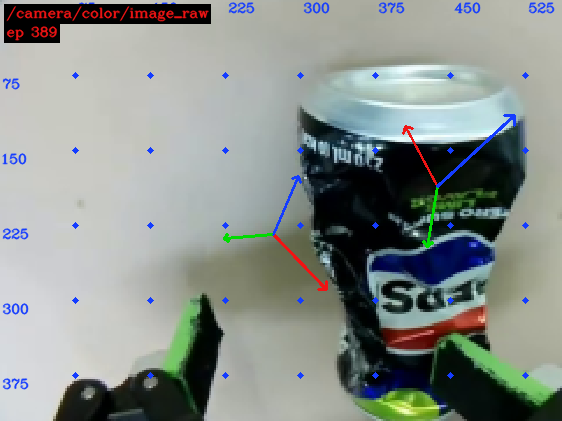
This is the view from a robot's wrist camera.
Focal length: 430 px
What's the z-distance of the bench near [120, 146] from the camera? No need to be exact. approx. 15 cm
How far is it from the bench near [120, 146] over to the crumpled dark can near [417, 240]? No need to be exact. approx. 11 cm
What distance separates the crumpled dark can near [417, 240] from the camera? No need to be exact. approx. 10 cm
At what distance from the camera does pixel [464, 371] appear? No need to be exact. approx. 10 cm
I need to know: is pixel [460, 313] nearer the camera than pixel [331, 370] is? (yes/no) yes
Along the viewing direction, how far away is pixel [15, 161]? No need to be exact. approx. 15 cm
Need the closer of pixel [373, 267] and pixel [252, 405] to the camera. pixel [373, 267]
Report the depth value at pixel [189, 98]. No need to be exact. approx. 14 cm
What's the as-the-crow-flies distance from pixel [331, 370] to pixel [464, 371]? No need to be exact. approx. 7 cm
